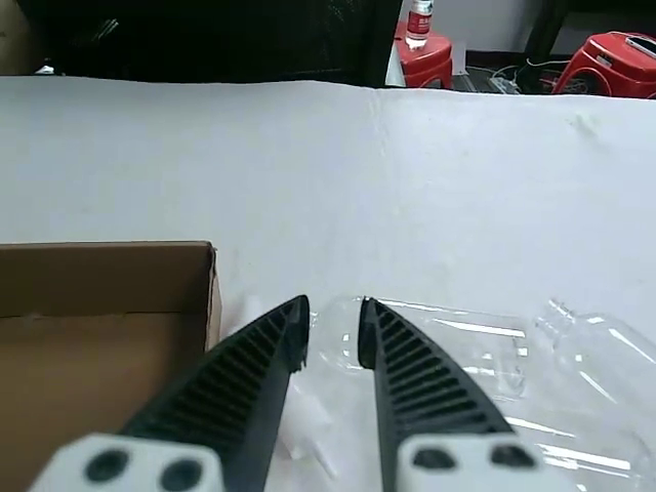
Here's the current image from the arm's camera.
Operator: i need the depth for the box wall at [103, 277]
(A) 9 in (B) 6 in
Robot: (A) 9 in
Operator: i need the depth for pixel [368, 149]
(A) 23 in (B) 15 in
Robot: (B) 15 in
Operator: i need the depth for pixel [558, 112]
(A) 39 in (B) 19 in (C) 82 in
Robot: (B) 19 in
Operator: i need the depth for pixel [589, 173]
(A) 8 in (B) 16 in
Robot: (B) 16 in
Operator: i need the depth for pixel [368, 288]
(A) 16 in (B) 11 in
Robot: (B) 11 in
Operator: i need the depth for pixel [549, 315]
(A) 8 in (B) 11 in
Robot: (B) 11 in
